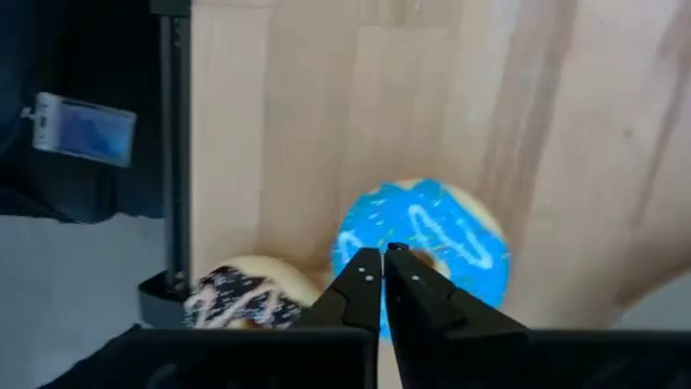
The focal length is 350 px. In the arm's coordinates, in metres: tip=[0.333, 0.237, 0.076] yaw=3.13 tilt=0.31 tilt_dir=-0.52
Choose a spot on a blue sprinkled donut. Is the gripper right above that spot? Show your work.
Blue sprinkled donut: at (425, 249)
Going straight down, the gripper lands at: (399, 216)
Error right in the image ≈ 0.012 m
Error up in the image ≈ -0.013 m
Image right, in the arm's axes = (cos(yaw), sin(yaw)) = (cos(3.13), sin(3.13)) = (-1.000, 0.012)
Image up, in the arm's axes = (-sin(yaw), cos(yaw)) = (-0.012, -1.000)
Move = error right × image right + error up × image up = 0.012 × (-1.000, 0.012) + (-0.013) × (-0.012, -1.000) = (-0.012, 0.013) m
Goal = tip + move = (0.333, 0.237) + (-0.012, 0.013) = (0.321, 0.250) m
Length of the move = √((-0.012)² + 0.013²) = 0.018 m
Lined up (within 0.02 m)? 0.018 < 0.02, so yes
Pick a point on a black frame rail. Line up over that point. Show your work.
Black frame rail: at (176, 141)
Going straight down, the gripper lands at: (399, 216)
Error right in the image ≈ -0.134 m
Error up in the image ≈ 0.028 m
Image right, in the arm's axes = (cos(yaw), sin(yaw)) = (cos(3.13), sin(3.13)) = (-1.000, 0.012)
Image up, in the arm's axes = (-sin(yaw), cos(yaw)) = (-0.012, -1.000)
Move = error right × image right + error up × image up = -0.134 × (-1.000, 0.012) + 0.028 × (-0.012, -1.000) = (0.134, -0.030) m
Goal = tip + move = (0.333, 0.237) + (0.134, -0.030) = (0.467, 0.207) m
Length of the move = √(0.134² + (-0.030)²) = 0.137 m
Lined up to begin with (within 0.02 m)? 0.137 ≥ 0.02, so no
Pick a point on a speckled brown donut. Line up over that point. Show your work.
Speckled brown donut: at (247, 294)
Going straight down, the gripper lands at: (399, 216)
Error right in the image ≈ -0.075 m
Error up in the image ≈ -0.047 m
Image right, in the arm's axes = (cos(yaw), sin(yaw)) = (cos(3.13), sin(3.13)) = (-1.000, 0.012)
Image up, in the arm's axes = (-sin(yaw), cos(yaw)) = (-0.012, -1.000)
Move = error right × image right + error up × image up = -0.075 × (-1.000, 0.012) + (-0.047) × (-0.012, -1.000) = (0.076, 0.046) m
Goal = tip + move = (0.333, 0.237) + (0.076, 0.046) = (0.409, 0.283) m
Length of the move = √(0.076² + 0.046²) = 0.089 m
Lined up to begin with (within 0.02 m)? 0.089 ≥ 0.02, so no
